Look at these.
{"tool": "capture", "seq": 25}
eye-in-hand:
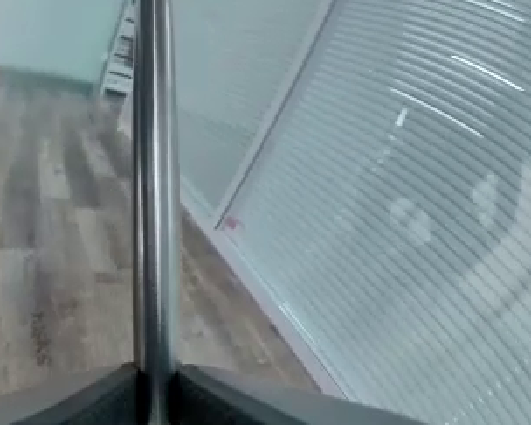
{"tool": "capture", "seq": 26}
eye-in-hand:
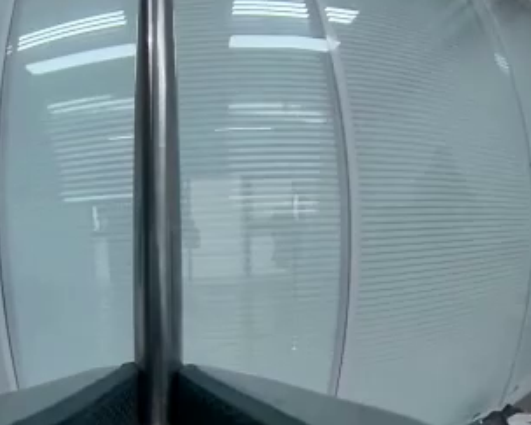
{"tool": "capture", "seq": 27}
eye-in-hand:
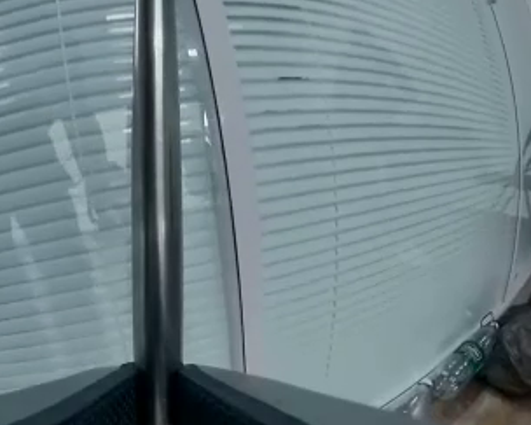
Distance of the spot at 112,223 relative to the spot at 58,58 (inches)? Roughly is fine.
8
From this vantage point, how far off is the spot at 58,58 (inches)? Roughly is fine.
8
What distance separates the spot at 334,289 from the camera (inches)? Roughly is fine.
18
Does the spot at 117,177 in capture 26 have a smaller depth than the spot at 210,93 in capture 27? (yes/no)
no
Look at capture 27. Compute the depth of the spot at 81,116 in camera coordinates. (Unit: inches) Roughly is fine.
9
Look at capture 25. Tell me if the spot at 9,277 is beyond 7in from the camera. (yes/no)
yes
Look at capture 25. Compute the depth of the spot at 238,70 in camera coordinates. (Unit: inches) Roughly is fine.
33
